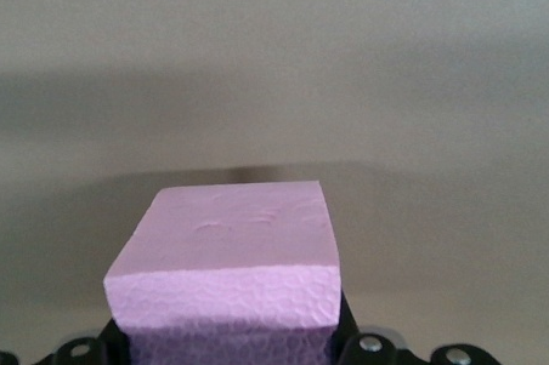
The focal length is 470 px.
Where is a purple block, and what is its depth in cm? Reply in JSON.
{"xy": [222, 285], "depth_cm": 11.2}
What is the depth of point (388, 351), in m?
0.111
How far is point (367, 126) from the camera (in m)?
0.215
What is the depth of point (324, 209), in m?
0.146
